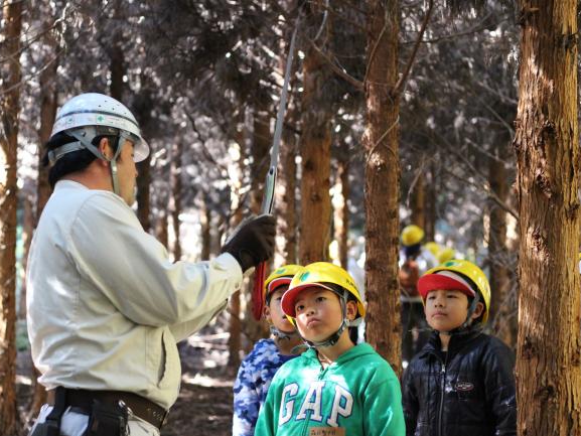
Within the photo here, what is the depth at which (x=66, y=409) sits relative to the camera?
3.33m

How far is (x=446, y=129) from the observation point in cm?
1293

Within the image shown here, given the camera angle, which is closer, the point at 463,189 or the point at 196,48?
the point at 196,48

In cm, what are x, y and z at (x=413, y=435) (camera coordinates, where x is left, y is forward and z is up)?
(-70, 504, -124)

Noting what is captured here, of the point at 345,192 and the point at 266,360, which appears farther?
the point at 345,192

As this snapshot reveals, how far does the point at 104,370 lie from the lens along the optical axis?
3284 millimetres

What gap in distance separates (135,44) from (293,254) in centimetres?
329

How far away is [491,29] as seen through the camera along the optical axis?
7684 millimetres

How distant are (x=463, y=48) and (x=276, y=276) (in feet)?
21.3

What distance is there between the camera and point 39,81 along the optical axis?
11092 millimetres

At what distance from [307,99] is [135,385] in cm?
582

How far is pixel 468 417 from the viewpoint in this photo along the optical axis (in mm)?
4728

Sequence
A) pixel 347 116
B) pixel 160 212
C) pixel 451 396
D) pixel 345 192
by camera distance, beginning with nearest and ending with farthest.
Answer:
pixel 451 396 → pixel 347 116 → pixel 345 192 → pixel 160 212

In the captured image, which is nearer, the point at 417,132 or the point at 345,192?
the point at 417,132

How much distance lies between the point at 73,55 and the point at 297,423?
818cm

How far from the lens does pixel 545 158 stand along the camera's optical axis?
149 inches

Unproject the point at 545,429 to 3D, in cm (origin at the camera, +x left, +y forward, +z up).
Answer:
(-111, 384, -92)

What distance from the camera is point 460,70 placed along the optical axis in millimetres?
10888

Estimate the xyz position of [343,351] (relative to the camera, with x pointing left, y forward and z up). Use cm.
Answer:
(-26, 426, -65)

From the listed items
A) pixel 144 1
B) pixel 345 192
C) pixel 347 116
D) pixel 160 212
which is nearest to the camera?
pixel 144 1

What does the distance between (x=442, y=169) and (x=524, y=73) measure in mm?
7384

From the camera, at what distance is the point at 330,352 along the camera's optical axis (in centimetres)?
427

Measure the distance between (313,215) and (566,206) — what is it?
5361mm
